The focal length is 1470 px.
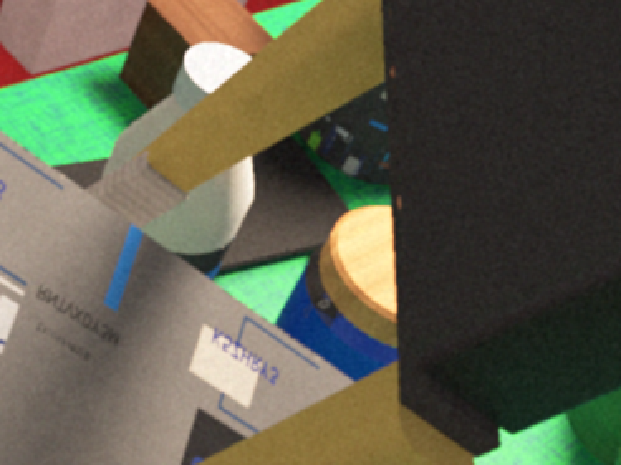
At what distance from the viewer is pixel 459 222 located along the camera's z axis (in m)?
0.247

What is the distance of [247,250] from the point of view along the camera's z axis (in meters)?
0.665

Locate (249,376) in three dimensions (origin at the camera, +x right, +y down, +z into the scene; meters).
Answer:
(-0.014, 0.033, 0.336)

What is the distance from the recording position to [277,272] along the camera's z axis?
675 millimetres

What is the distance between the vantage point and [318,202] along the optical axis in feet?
2.326

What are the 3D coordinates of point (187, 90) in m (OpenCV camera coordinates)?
(-0.041, -0.048, 0.495)

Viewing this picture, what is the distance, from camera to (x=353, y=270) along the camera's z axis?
51.9 cm

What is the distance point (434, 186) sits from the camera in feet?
0.841

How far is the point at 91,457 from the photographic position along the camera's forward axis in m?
0.299

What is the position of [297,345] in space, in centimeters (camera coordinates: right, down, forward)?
(-0.3, 2.7, 34.9)

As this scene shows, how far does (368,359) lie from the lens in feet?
1.709

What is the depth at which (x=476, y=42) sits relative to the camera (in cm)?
27.0
